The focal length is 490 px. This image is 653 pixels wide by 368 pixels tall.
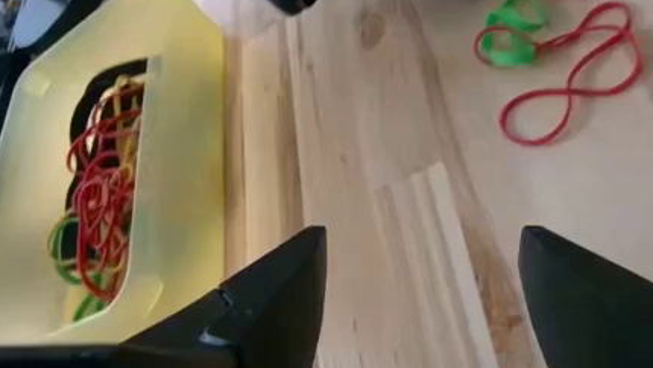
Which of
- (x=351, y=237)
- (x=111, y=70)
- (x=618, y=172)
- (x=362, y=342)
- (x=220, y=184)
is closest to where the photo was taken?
(x=618, y=172)

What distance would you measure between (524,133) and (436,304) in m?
0.09

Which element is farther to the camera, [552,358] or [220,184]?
[220,184]

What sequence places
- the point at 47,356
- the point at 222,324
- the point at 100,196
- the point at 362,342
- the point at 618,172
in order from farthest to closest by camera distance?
the point at 100,196, the point at 362,342, the point at 618,172, the point at 222,324, the point at 47,356

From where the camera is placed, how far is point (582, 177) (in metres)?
0.19

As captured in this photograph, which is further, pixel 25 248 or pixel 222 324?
pixel 25 248

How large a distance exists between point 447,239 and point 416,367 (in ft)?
0.18

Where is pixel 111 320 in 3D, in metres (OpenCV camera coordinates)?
(-0.101, 0.065, 0.251)

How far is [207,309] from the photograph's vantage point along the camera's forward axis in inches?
2.81

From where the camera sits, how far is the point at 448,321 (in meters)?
0.20

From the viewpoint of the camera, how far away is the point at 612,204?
176 mm

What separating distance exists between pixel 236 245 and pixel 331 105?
0.10m

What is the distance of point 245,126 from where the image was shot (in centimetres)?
33.9

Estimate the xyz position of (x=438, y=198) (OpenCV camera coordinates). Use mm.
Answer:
(53, 7, 226)

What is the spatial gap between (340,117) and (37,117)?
29.4 centimetres

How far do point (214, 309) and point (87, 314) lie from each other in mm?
337

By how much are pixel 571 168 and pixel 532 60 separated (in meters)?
0.06

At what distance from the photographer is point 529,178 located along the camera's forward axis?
201mm

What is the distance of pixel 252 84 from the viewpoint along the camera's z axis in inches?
13.88

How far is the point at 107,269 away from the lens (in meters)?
0.35

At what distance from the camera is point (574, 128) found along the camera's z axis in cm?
19.6

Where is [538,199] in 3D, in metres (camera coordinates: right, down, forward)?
(0.088, 0.007, 0.195)

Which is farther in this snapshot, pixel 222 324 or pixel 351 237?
pixel 351 237
